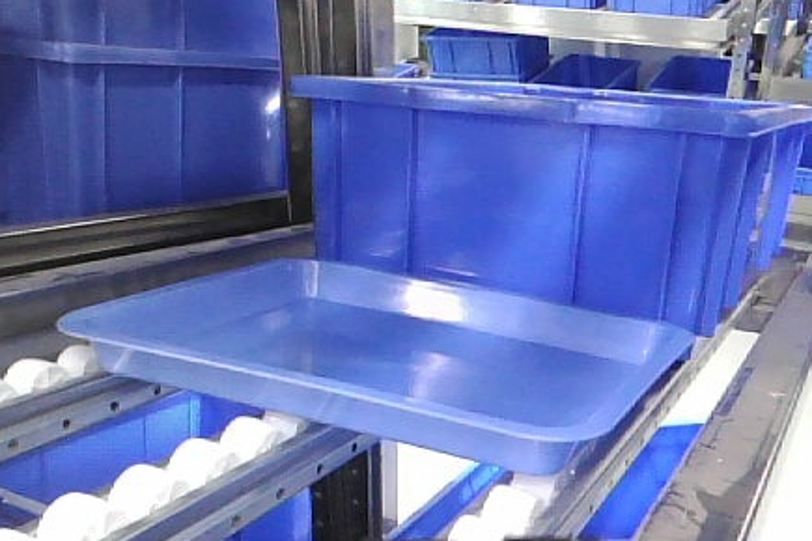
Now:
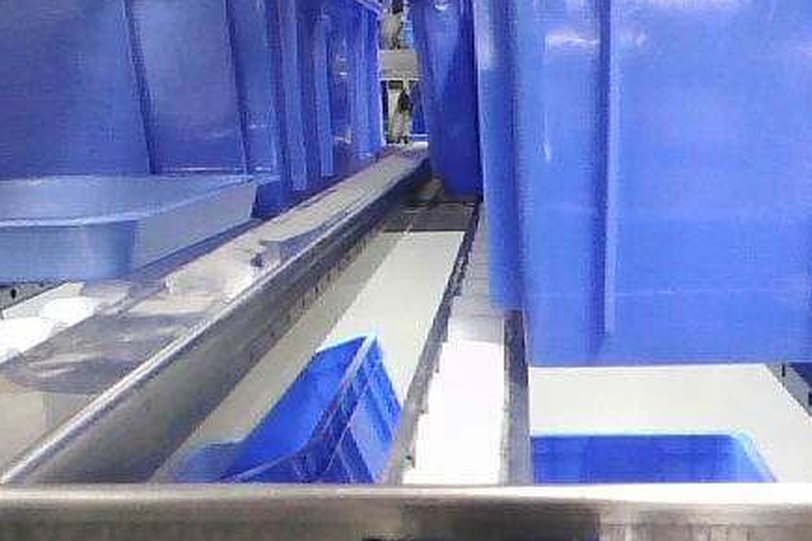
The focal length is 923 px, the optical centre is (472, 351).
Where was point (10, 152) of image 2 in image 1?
[455, 255]
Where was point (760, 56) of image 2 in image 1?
out of view
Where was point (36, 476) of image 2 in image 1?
out of view
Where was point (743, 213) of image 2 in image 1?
out of view
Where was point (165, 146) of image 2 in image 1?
[590, 277]
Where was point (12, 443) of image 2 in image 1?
out of view
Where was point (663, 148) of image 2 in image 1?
out of view
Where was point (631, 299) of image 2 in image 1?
out of view
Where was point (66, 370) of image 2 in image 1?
out of view
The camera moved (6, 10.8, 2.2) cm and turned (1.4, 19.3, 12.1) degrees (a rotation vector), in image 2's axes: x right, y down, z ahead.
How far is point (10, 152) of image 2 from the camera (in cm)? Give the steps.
Match in image 1: (455, 255)
Lens distortion: small
Corrected for the turn = (455, 255) rotated by (-1.4, -19.3, -12.1) degrees = (113, 312)
Parallax in y = 312 - 152 = 160 px
Pixels from centre = 312 - 351 = -39 px
Depth = (focal length * move down - pixels from centre * move ahead) / parallax = (923 * 10.8 - (-39) * 2.2) / 160 = (9968.4 - (-85.8)) / 160 = 10054.2 / 160 = 62.8 cm
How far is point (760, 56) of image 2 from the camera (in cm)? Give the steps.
Match in image 1: out of view, so can't triangulate
Depth by eye: about 25.5 cm
